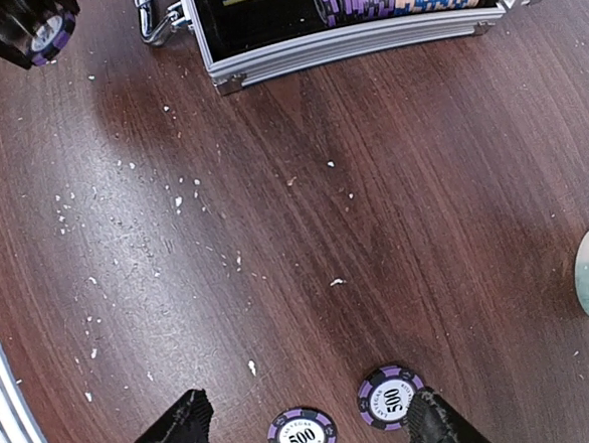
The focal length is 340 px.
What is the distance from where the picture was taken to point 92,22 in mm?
208

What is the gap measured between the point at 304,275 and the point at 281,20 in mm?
162

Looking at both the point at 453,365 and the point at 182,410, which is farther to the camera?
the point at 453,365

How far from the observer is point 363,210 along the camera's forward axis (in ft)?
0.627

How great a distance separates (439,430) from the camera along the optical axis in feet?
0.221

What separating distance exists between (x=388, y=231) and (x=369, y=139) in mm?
55

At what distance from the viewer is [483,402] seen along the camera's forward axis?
0.177m

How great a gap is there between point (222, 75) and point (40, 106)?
156 millimetres

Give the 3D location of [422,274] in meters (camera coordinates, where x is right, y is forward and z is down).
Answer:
(0.074, 0.187, 0.031)

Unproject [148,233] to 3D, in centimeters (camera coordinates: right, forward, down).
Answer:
(-8.6, 18.9, 0.7)

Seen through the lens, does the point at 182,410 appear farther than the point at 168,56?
No

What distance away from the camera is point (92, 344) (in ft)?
0.594

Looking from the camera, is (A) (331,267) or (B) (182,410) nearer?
(B) (182,410)

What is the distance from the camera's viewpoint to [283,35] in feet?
0.589

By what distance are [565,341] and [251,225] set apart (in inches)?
9.24

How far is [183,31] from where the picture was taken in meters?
0.205

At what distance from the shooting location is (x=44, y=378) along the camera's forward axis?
0.177 metres

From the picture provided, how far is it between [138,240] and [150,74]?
11.1 centimetres

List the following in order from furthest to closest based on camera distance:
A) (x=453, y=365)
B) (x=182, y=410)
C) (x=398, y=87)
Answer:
(x=398, y=87) > (x=453, y=365) > (x=182, y=410)

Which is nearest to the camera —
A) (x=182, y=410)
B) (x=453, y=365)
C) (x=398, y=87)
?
(x=182, y=410)

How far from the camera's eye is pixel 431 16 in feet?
0.565

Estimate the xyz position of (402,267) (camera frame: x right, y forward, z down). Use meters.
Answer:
(0.062, 0.188, 0.026)

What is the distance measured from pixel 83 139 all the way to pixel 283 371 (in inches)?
7.71
